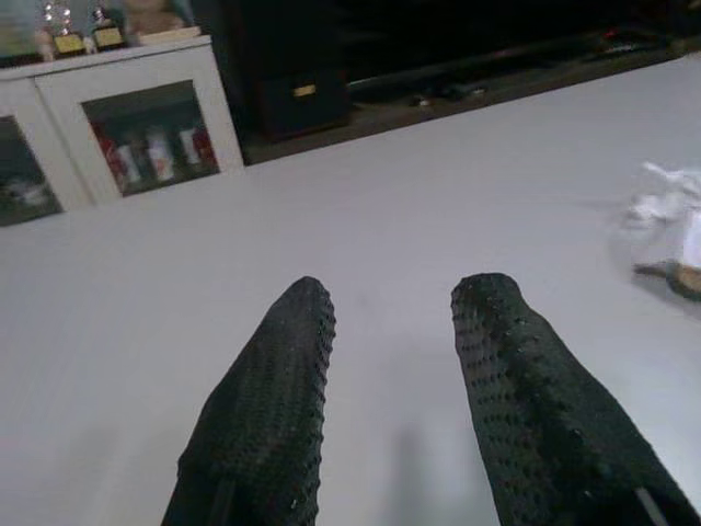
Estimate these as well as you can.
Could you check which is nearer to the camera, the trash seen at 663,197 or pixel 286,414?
Pixel 286,414 is in front.
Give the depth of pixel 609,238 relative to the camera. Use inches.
Approximately 14.1 in.
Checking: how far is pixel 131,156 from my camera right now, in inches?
41.2 in or so.
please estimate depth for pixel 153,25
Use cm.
Maybe 103.2 cm.
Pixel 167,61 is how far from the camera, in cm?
94.9 cm or so.
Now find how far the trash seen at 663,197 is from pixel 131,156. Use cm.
About 105.6 cm.
